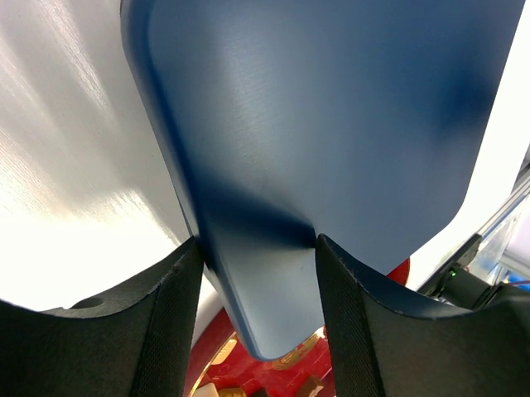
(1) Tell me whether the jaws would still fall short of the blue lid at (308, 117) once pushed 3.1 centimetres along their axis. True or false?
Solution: False
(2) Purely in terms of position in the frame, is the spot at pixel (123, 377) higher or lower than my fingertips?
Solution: In the frame, the spot at pixel (123, 377) appears lower than the fingertips.
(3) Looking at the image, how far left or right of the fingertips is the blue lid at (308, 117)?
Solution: Just about 1.9 centimetres to the right.
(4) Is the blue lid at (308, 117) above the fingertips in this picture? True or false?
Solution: True.
